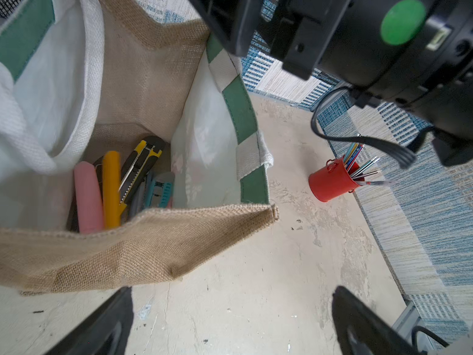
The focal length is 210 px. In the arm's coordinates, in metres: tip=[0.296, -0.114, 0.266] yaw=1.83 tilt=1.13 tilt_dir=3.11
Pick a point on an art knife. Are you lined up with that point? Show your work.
Art knife: pixel (142, 161)
Spot straight below the gripper: (137, 313)
Gap right in the image ≈ -0.046 m (measured parallel to the ground, though from here the point appears right of the landing spot)
Gap up in the image ≈ 0.200 m
Image right, in the arm's axes = (cos(yaw), sin(yaw)) = (cos(1.83), sin(1.83)) = (-0.256, 0.967)
Image up, in the arm's axes = (-sin(yaw), cos(yaw)) = (-0.967, -0.256)
Move = gap right * image right + gap up * image up = -0.046 * (-0.256, 0.967) + 0.200 * (-0.967, -0.256) = (-0.182, -0.096) m
Goal = tip + move = (0.296, -0.114) + (-0.182, -0.096) = (0.114, -0.210) m
Distance to move = sqrt((-0.182)^2 + (-0.096)^2) = 0.206 m
Lined up (within 0.02 m)? 0.206 >= 0.02, so no
